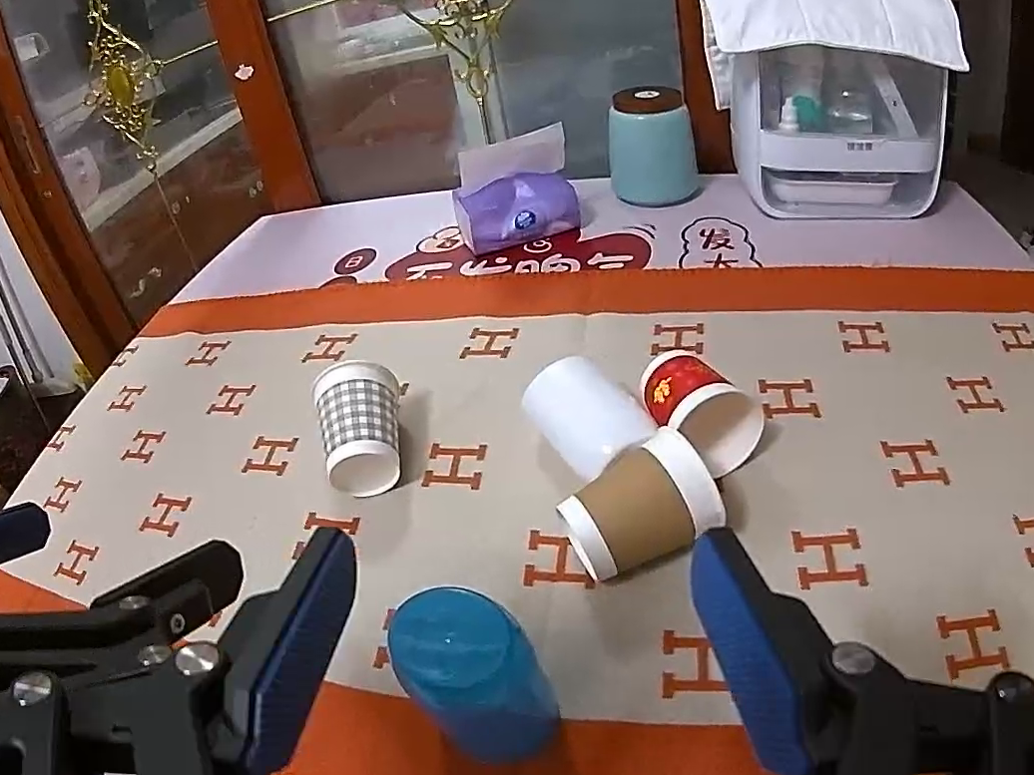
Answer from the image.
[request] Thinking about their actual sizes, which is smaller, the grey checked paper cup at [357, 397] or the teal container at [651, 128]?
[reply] the grey checked paper cup
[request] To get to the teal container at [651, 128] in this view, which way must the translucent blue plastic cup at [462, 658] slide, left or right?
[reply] right
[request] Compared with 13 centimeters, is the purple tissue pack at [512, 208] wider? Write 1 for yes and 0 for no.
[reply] 0
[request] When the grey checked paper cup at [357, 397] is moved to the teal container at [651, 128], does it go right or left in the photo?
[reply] right
